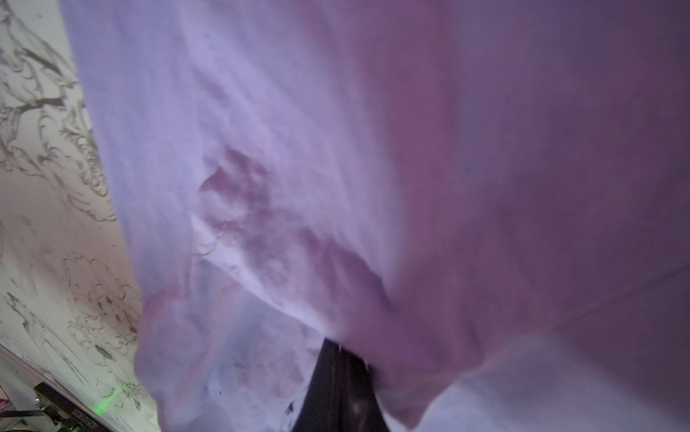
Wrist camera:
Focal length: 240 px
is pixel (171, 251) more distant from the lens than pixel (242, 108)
Yes.
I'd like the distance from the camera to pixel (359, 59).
7 cm.
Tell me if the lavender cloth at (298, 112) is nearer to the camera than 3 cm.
No.
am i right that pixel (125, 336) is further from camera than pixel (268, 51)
Yes.
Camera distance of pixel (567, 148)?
6 cm.
